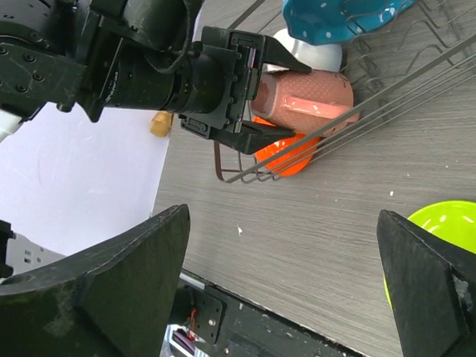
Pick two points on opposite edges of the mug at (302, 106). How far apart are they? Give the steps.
Real size ≈ 6.5 cm
Edge pixels: (302, 73), (302, 133)
Apparent size = 133 − 73 = 60 px
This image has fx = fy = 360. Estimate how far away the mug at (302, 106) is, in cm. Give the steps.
Depth = focal length × real size / apparent size = 360 × 6.5 / 60 = 39.0 cm
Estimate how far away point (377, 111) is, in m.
0.459
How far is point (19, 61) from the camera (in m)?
0.215
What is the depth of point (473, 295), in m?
0.072
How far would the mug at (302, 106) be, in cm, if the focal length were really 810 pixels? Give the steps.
Depth = focal length × real size / apparent size = 810 × 6.5 / 60 = 87.8 cm
